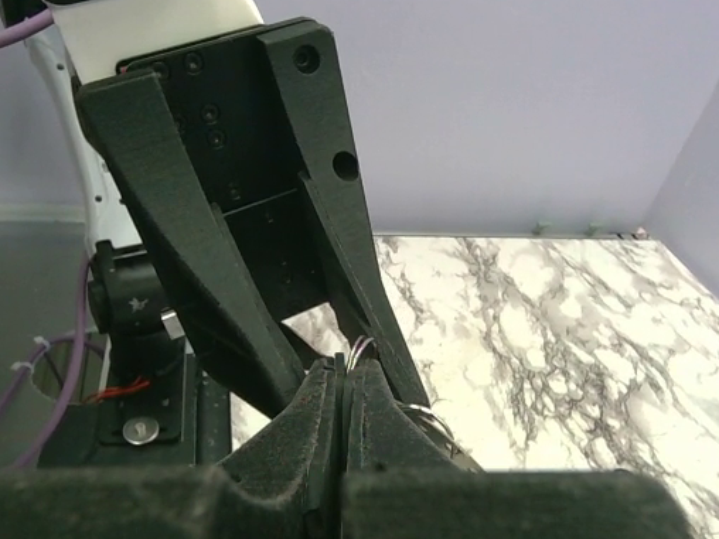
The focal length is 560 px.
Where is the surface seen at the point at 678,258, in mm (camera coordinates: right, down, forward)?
(525, -19, 893)

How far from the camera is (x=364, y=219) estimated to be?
16.6 cm

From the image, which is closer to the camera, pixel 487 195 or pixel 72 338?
pixel 72 338

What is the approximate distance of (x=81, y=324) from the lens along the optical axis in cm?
44.3

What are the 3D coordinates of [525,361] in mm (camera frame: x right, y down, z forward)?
(195, 108, 639)

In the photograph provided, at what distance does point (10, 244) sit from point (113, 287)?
32.4 centimetres

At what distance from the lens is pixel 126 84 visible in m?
0.15

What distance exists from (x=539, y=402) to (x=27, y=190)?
2.256 feet

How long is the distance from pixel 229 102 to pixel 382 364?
0.09m

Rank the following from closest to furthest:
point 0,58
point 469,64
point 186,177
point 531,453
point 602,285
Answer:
point 186,177 → point 531,453 → point 0,58 → point 469,64 → point 602,285

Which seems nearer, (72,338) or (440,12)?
(72,338)

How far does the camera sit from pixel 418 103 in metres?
0.76

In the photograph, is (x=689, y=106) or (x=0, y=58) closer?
(x=0, y=58)

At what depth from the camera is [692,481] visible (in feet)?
1.75

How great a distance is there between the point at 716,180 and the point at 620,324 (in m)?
0.31

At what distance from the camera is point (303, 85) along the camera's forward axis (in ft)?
0.54

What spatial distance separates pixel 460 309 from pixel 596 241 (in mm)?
329

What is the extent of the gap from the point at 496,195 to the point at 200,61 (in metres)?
0.77

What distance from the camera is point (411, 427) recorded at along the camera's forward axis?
0.303ft

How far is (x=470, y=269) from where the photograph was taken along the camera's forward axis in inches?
30.40

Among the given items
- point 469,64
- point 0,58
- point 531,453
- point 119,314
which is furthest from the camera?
point 469,64

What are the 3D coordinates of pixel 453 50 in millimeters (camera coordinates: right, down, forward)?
(122, -282, 724)

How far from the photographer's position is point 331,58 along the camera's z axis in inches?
6.57
